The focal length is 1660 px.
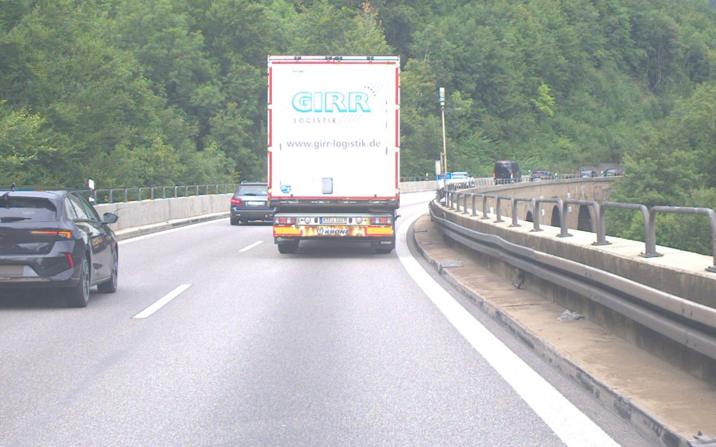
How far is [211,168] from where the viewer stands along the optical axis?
260ft

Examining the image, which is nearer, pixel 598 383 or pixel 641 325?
pixel 598 383

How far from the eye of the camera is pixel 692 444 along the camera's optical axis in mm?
8717

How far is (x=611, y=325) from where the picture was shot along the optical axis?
15.3m

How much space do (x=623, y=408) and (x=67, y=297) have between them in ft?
29.6

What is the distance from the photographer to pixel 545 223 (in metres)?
22.7

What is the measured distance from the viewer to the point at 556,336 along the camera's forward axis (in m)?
14.8

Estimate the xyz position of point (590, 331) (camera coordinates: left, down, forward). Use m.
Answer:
(-2.08, 0.96, 14.94)

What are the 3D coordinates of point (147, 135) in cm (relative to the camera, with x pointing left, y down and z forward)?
(833, -345, 6555)

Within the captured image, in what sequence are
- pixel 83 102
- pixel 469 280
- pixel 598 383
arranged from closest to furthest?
pixel 598 383 < pixel 469 280 < pixel 83 102

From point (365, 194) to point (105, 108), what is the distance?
25395mm

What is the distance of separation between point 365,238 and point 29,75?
86.3 ft

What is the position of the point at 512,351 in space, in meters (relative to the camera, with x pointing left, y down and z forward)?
(-1.35, 1.11, 14.52)

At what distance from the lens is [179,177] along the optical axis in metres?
64.4

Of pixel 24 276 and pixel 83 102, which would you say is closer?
pixel 24 276

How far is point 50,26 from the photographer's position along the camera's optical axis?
5269 cm

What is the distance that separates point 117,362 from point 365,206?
840 inches

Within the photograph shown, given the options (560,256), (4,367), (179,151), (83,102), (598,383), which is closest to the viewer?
(598,383)

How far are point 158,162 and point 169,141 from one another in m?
1.95

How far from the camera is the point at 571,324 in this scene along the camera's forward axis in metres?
15.5

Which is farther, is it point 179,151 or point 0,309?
point 179,151

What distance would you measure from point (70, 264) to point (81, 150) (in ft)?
115

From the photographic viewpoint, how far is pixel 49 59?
52.5 m
